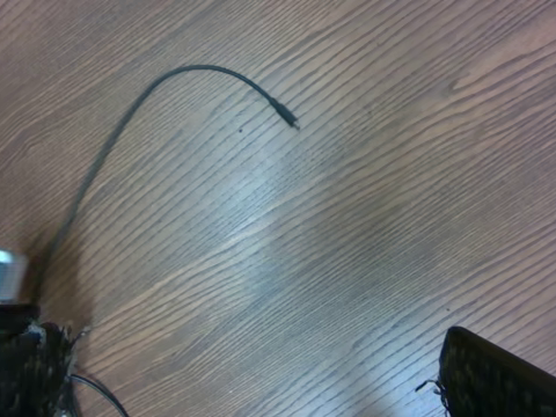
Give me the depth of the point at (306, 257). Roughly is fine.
0.39 m.
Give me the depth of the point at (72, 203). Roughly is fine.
0.40 m.
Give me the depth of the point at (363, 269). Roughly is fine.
0.39 m.
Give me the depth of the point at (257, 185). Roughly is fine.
0.39 m.
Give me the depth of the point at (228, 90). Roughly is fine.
0.39 m.
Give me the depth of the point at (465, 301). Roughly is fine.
0.39 m.
